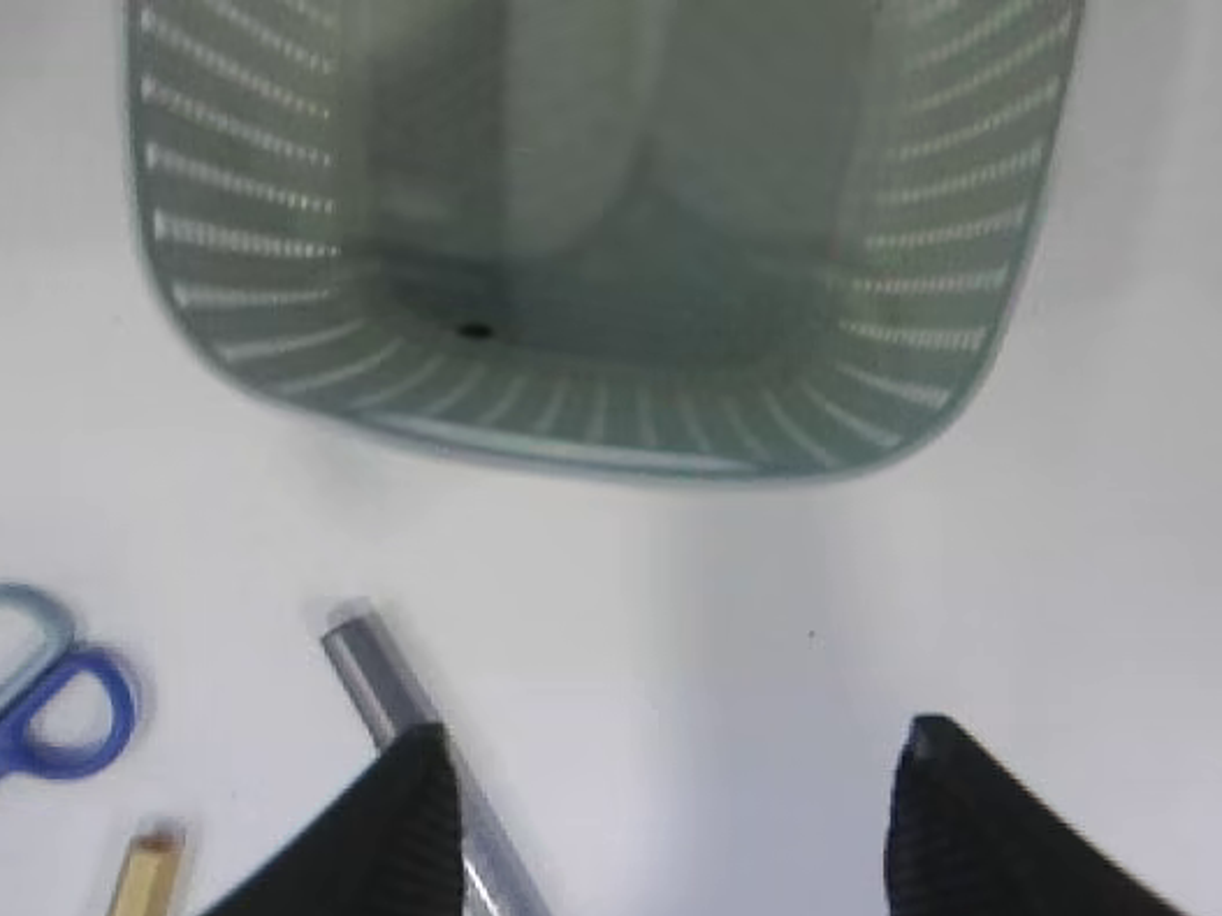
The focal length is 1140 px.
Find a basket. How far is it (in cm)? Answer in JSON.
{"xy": [611, 233], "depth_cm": 28.0}
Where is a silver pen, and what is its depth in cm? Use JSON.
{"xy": [502, 891], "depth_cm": 29.0}
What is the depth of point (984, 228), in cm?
22.0
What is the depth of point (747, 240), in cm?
28.0
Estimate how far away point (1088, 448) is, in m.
0.291
